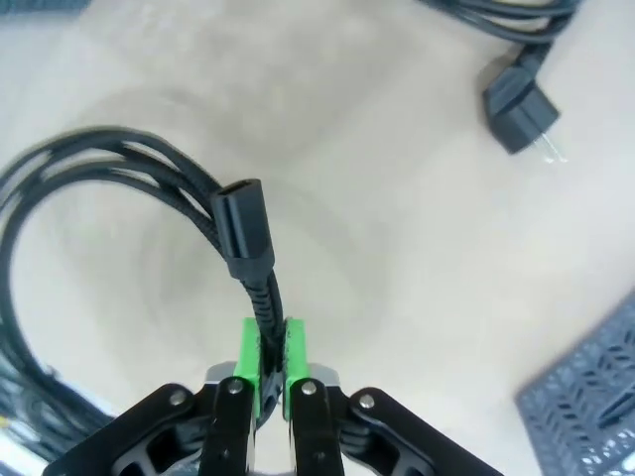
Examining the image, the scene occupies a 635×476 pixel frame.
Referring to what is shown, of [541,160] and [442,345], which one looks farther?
[442,345]

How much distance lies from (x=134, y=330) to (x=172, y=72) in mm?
180

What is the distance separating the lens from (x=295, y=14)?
0.479ft

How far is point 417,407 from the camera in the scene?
0.936 feet

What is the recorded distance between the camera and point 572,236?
20.8 centimetres

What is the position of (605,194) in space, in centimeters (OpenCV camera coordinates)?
(20.2, -3.6, 19.3)

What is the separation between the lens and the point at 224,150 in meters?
0.18

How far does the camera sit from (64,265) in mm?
208

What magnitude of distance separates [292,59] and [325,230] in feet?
0.31

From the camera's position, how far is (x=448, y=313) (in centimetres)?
23.5

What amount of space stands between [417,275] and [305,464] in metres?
0.16

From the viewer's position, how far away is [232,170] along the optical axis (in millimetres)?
183

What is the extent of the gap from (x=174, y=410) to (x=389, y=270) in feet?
0.51

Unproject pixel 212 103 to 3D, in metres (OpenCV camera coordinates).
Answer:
(-0.053, -0.071, 0.165)

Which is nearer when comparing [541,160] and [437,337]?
[541,160]

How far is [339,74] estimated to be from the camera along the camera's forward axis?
0.16 metres

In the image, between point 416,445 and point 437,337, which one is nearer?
point 416,445
